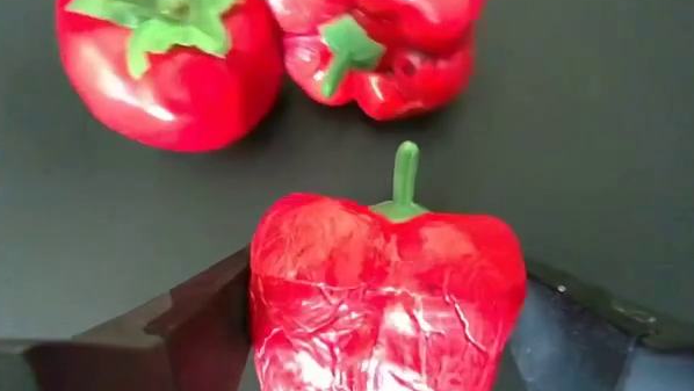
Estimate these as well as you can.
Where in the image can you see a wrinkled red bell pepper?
(x=387, y=296)
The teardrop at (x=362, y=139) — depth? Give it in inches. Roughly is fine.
No teardrop in this image.
